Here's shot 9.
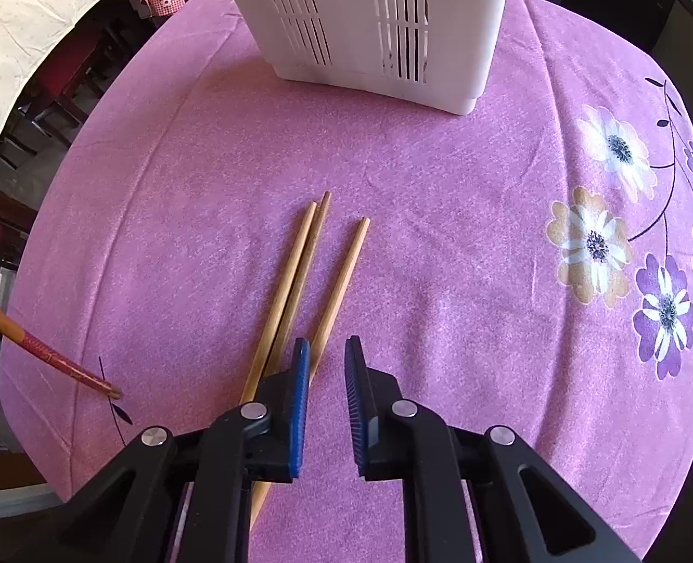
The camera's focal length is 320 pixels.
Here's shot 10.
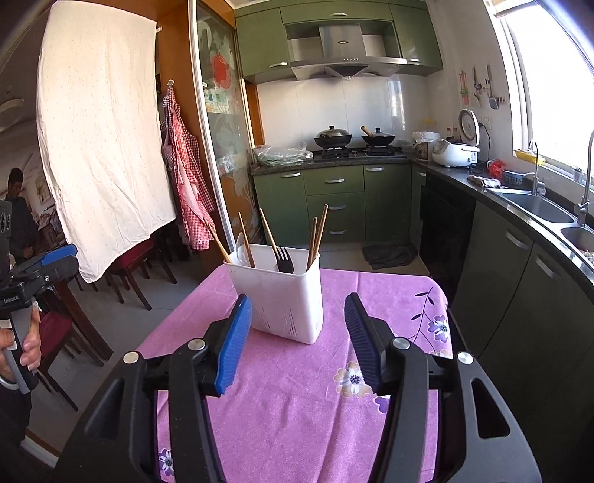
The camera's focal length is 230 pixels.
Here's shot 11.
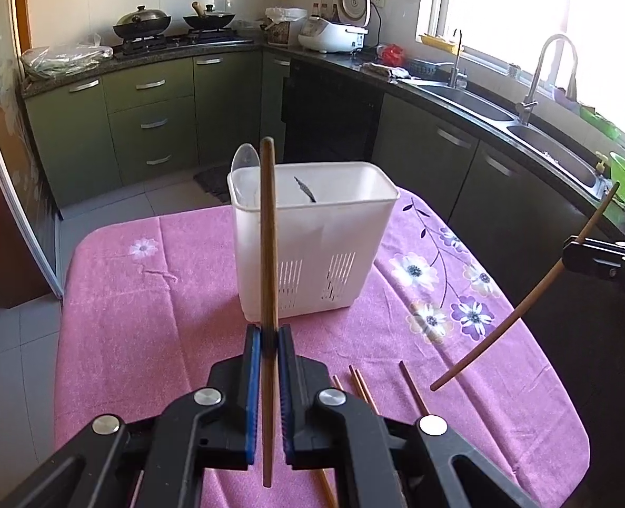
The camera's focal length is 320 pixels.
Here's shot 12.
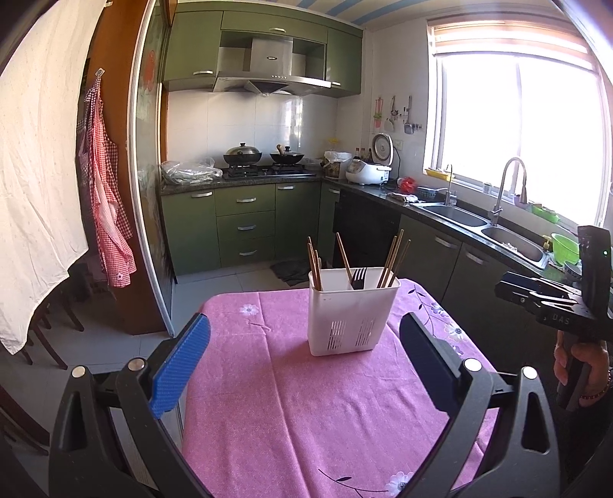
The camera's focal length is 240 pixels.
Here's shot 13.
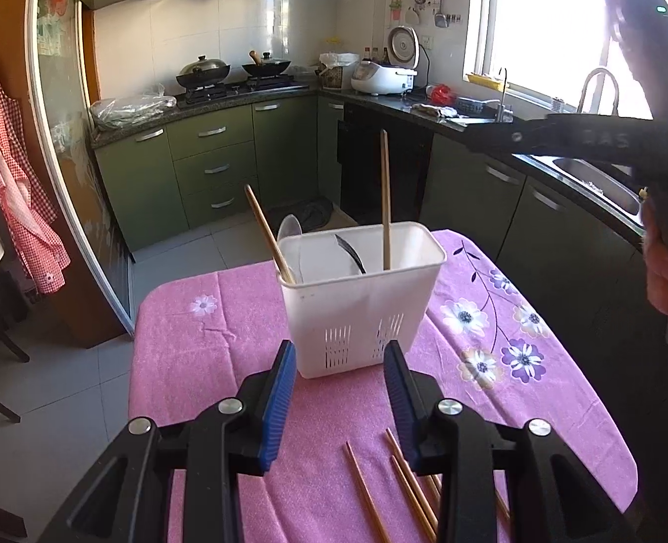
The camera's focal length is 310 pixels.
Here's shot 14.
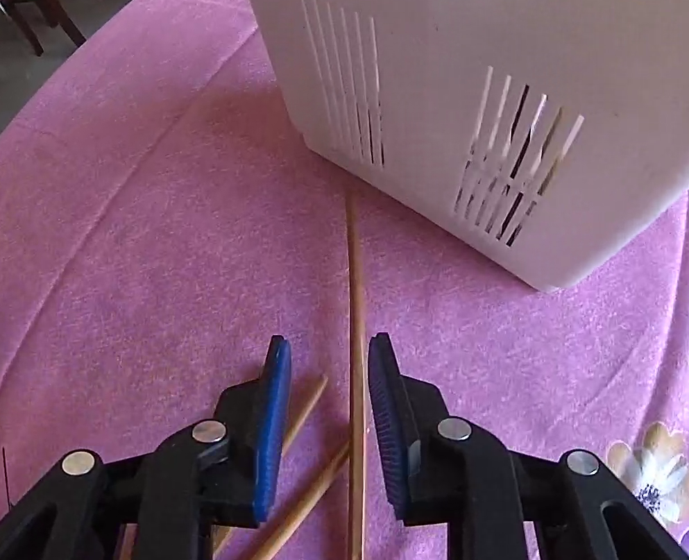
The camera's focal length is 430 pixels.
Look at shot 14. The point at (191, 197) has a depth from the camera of 18.9 centimeters.
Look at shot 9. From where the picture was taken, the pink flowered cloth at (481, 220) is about 14.4 centimeters away.
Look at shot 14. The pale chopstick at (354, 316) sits 16.3 centimeters from the camera.
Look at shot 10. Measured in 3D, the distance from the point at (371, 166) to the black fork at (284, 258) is 151.3 centimeters.
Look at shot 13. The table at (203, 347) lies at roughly 36.3 centimeters from the camera.
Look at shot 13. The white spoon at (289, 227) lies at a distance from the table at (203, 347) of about 21.7 centimeters.
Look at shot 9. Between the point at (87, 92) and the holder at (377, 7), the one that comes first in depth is the holder at (377, 7).
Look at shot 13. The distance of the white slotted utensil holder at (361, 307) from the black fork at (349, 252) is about 5.5 centimeters.
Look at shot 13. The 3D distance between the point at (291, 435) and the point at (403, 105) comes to 132.8 centimeters.
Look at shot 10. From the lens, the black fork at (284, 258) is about 35.4 centimeters away.
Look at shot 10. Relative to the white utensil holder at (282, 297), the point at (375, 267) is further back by 139.4 centimeters.
